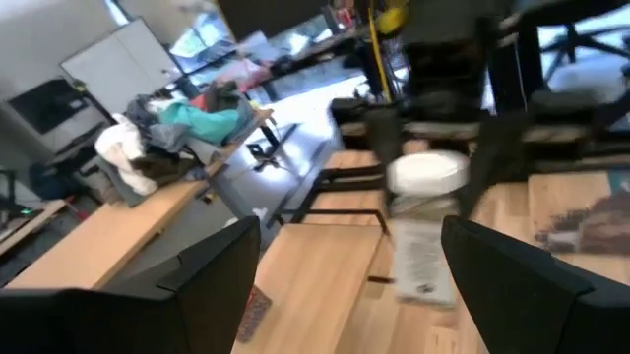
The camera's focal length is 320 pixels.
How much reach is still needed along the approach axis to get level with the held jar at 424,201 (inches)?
3.4 inches
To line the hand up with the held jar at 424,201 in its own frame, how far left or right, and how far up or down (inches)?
2.2 inches right and 1.0 inches down
